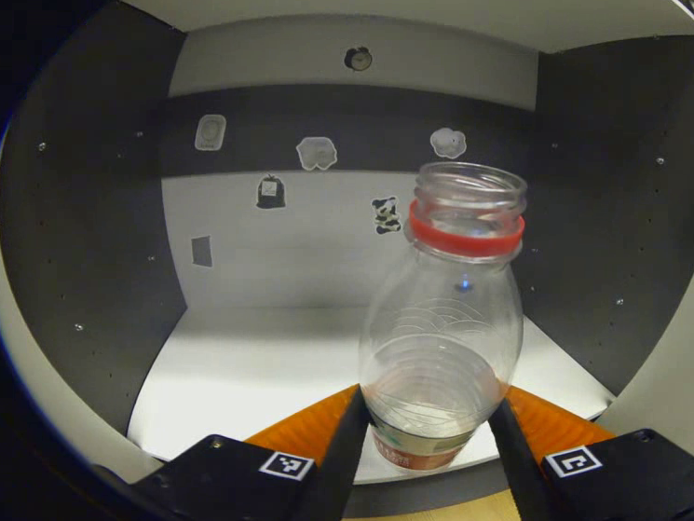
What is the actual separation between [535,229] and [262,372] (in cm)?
39.1

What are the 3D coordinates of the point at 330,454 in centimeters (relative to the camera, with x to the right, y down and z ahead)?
(-1.2, 7.7, 8.5)

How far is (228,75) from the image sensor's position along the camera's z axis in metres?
0.28

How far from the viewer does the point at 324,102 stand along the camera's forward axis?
0.989 ft

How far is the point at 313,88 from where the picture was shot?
0.29m

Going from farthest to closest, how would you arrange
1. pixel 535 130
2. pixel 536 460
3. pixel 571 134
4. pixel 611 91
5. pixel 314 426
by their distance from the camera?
pixel 535 130 > pixel 571 134 > pixel 611 91 > pixel 314 426 > pixel 536 460

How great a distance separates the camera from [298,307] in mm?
420

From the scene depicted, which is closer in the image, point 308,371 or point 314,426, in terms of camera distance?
point 314,426

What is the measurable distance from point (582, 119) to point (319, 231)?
0.35 meters

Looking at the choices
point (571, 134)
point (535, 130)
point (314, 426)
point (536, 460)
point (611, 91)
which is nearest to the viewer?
point (536, 460)

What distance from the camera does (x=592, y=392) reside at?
0.20 metres

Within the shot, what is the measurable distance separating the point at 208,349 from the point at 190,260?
5.39 inches

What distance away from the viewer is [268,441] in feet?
0.30

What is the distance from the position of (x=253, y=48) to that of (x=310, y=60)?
0.261ft

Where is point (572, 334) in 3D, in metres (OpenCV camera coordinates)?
(0.254, 0.105, 0.264)

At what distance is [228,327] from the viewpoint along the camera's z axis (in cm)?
37.1

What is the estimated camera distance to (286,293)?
1.340 ft

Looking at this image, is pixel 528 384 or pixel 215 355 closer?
pixel 528 384

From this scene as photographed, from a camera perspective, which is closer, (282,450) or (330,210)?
(282,450)

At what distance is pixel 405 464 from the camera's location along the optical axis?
0.13m

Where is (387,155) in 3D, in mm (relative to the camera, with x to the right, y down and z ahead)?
(43, -141, 332)

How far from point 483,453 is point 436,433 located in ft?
0.48

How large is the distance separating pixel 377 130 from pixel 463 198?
0.965ft
